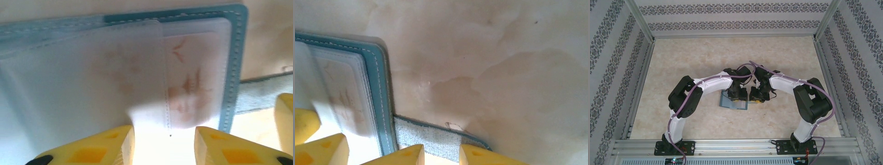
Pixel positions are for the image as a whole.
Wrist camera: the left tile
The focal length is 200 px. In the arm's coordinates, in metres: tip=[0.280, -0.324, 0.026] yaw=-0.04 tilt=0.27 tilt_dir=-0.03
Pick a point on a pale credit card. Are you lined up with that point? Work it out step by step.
Pale credit card: at (194, 69)
Spot straight below the gripper: (159, 122)
Error right in the picture: about 0.017 m
Error up in the picture: about 0.028 m
Picture right, in the arm's axes = (cos(yaw), sin(yaw)) = (cos(-0.04), sin(-0.04)) = (0.999, -0.040)
Picture up, in the arm's axes = (-sin(yaw), cos(yaw)) = (0.040, 0.999)
Move = error right * picture right + error up * picture up = 0.017 * (0.999, -0.040) + 0.028 * (0.040, 0.999) = (0.018, 0.027) m
Target = tip + move = (0.280, -0.324) + (0.018, 0.027) = (0.298, -0.297) m
Distance to move = sqrt(0.018^2 + 0.027^2) = 0.032 m
Lined up (within 0.02 m)? 0.032 >= 0.02, so no
